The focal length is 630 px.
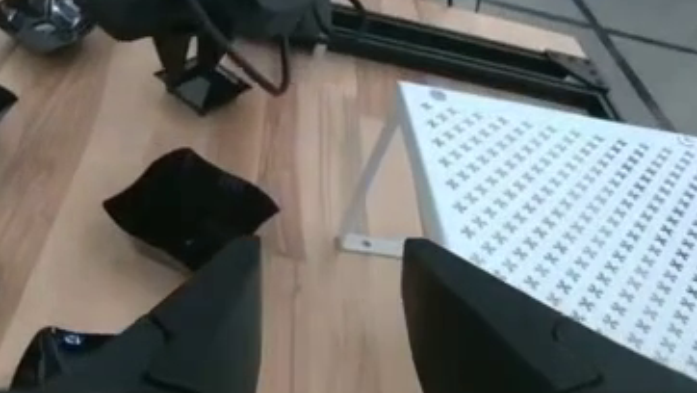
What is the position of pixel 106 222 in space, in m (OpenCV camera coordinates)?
(-0.162, 0.018, 0.406)

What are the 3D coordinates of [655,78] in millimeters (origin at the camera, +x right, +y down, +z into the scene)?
(1407, -554, 3044)

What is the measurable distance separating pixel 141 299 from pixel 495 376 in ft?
1.095

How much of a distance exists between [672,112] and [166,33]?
2.846 m

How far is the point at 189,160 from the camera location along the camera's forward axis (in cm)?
42.2

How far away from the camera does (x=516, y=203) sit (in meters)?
0.325

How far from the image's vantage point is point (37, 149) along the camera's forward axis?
43.2cm

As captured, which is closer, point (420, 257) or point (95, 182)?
point (420, 257)

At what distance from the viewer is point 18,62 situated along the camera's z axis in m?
0.492

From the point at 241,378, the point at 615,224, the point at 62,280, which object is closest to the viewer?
the point at 241,378

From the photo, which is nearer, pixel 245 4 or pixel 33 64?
pixel 245 4

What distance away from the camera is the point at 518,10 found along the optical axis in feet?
10.405

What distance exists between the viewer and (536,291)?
285mm

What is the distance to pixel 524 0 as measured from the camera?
10.750ft

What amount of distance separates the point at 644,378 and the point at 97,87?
50.6 centimetres

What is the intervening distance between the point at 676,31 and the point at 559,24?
0.833 metres

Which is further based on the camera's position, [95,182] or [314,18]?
[314,18]

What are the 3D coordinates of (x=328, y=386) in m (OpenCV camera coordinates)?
(-0.013, 0.111, 0.376)

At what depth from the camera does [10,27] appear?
49.1 centimetres

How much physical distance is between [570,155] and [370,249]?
15.6cm

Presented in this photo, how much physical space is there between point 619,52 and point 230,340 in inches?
133.52

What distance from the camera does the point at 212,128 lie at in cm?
50.8

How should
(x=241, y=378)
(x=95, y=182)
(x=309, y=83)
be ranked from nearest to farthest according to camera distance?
1. (x=241, y=378)
2. (x=95, y=182)
3. (x=309, y=83)
